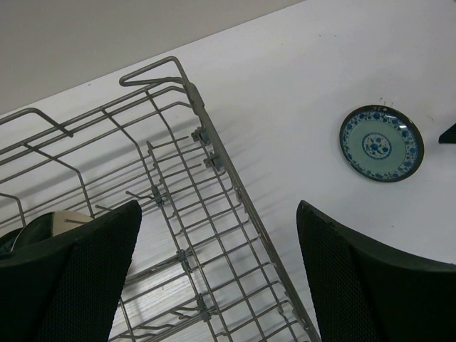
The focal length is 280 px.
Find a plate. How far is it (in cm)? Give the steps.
Position in the image: (380, 140)
Edges: (351, 113), (412, 174)
Span in the image = sqrt((412 - 351)^2 + (174 - 113)^2) = 86 px
Actual span ≈ 15.1 cm
Distance from the camera = focal length * actual span / span in the image = 280 * 15.1 / 86 = 49.2 cm
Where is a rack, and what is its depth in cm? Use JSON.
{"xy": [208, 279], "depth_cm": 44.4}
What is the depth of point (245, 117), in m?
0.53
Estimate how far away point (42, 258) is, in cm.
7.4
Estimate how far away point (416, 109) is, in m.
0.53
